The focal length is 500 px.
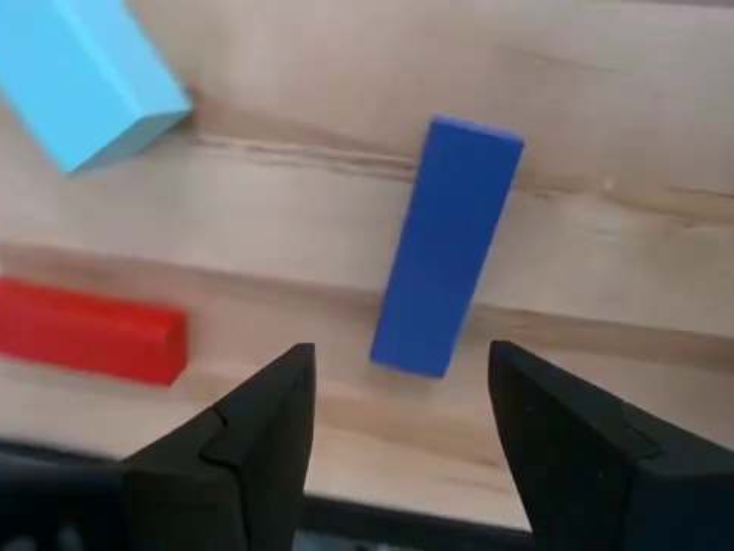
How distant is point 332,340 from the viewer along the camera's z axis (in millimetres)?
174

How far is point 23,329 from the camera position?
0.17 m

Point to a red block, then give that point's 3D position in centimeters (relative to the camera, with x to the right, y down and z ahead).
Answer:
(77,331), at (-10.1, 1.9, 17.0)

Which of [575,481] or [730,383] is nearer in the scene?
[575,481]

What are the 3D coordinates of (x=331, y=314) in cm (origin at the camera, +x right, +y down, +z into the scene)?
(-1.2, 1.3, 17.0)

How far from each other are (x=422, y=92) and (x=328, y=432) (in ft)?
0.42

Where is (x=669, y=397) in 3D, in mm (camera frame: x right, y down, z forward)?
(101, 41, 165)

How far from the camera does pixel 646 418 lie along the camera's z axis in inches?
2.76

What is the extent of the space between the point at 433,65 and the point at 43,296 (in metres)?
0.15

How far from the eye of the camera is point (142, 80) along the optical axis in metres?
0.13

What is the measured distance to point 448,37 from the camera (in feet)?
0.43

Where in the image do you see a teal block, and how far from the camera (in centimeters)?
(61, 77), 12.1 centimeters

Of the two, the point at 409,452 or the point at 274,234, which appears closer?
the point at 274,234

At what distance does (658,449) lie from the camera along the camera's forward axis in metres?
0.06

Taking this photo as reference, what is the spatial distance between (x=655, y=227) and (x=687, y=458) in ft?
0.34

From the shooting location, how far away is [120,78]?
122 mm

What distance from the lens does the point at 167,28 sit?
140mm

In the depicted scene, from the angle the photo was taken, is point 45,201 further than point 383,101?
Yes

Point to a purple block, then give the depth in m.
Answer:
[447, 245], 0.148 m

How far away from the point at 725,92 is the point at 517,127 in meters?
0.05
